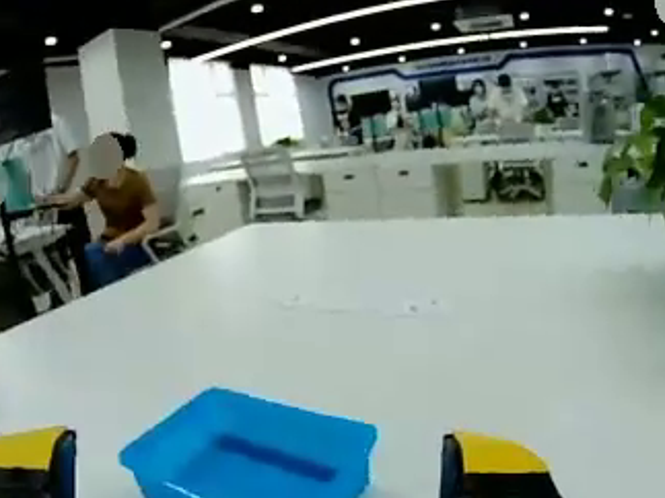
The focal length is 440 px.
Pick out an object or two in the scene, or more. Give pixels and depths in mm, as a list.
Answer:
- container (254,468): 343 mm

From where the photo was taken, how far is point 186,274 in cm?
112.3

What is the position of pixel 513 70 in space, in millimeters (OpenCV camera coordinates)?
(2515, -2298, 5135)

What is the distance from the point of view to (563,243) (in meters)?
0.745

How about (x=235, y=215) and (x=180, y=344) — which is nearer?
(x=180, y=344)

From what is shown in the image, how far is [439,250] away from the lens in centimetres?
89.5

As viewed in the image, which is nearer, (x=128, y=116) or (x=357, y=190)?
(x=357, y=190)

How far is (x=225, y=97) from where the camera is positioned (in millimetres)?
5131

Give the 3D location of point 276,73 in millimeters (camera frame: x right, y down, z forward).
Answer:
(-655, -2235, 5181)

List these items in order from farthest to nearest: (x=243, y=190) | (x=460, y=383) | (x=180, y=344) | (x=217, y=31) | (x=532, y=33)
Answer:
1. (x=532, y=33)
2. (x=217, y=31)
3. (x=243, y=190)
4. (x=180, y=344)
5. (x=460, y=383)

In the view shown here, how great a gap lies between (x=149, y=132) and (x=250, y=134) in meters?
1.619

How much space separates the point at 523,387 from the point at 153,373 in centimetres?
48.2

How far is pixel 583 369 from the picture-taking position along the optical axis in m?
0.382

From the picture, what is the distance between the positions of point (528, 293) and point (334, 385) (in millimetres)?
318

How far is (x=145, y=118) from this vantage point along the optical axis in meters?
3.793

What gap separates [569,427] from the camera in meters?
0.312

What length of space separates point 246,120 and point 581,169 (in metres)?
4.027

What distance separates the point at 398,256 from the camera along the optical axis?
3.011 ft
